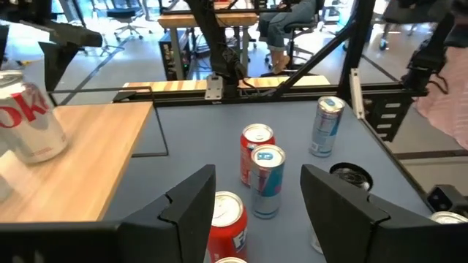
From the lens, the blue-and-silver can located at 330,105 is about 50.0 cm away.
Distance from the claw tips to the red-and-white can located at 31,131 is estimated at 36.5 cm.
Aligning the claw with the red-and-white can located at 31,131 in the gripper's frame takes 29.5 cm to the left and 5.3 cm down.
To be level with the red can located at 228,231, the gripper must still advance 14.1 cm.
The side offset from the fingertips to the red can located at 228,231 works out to 2.1 cm to the left.
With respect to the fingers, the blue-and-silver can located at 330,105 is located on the right.
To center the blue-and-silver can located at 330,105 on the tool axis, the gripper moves 18.9 cm to the right and 6.0 cm down.
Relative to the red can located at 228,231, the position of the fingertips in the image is higher.
